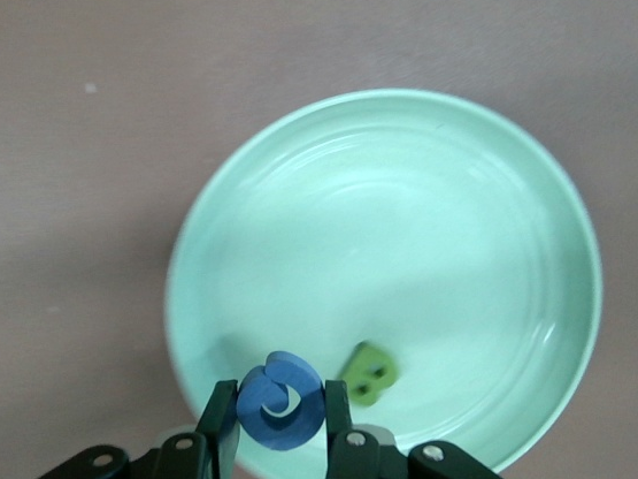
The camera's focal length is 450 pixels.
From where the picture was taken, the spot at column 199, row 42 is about 20.4 centimeters away.
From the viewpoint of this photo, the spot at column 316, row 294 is 22.2 centimeters away.
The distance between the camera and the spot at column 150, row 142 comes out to 21.0 centimeters.
